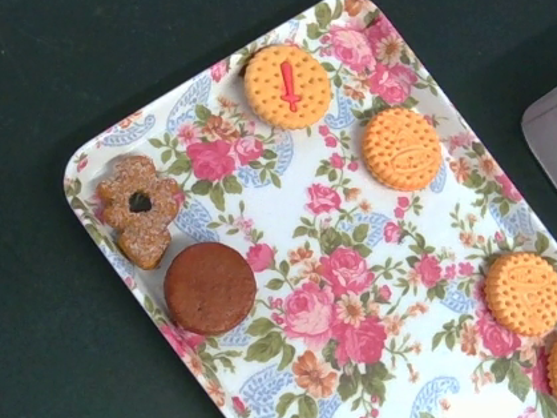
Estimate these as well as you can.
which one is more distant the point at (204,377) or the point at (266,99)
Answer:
point at (266,99)
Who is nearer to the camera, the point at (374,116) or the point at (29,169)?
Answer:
point at (29,169)
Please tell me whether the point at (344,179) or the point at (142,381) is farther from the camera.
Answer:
point at (344,179)
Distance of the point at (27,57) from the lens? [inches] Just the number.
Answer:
11.5
